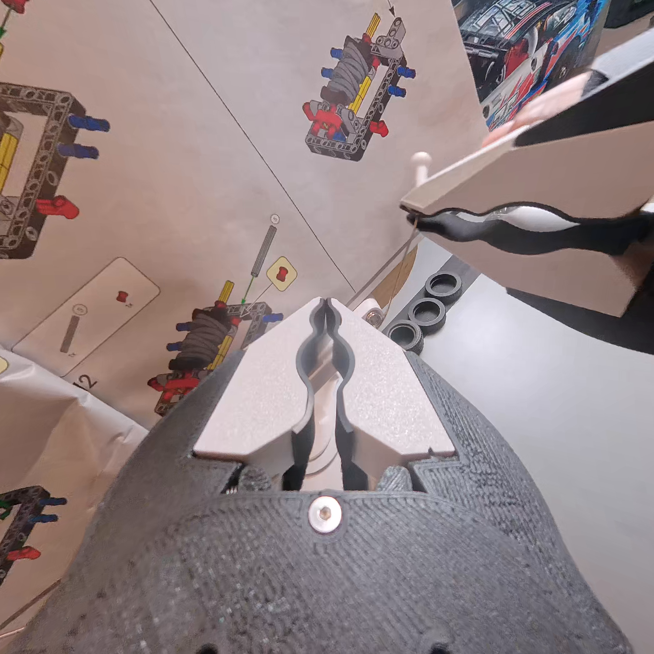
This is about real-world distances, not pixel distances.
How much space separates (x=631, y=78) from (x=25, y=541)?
0.256 metres

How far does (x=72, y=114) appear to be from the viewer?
88 mm

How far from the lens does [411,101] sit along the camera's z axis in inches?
5.85

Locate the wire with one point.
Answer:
(402, 262)

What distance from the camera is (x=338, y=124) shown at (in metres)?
0.132

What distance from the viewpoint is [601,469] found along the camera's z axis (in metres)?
0.210

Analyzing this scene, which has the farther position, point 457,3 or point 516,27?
point 516,27

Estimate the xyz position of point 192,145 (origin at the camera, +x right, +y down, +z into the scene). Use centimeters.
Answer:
(-5.1, -6.8, 10.3)

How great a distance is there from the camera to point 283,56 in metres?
0.115

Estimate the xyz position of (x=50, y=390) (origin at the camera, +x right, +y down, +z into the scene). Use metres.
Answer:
(-0.104, 0.024, 0.103)

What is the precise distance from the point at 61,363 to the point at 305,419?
106 mm

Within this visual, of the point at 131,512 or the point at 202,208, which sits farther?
the point at 202,208

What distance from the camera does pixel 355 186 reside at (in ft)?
0.470

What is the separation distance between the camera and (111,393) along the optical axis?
11.7 cm

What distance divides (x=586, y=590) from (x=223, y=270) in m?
0.131

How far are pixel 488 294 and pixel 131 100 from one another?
13.70 inches

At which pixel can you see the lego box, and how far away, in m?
(530, 53), 0.296 m

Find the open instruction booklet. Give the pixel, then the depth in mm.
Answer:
[212, 148], 106 mm

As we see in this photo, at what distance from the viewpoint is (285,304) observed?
0.132 meters

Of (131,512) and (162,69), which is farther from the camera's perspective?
(162,69)
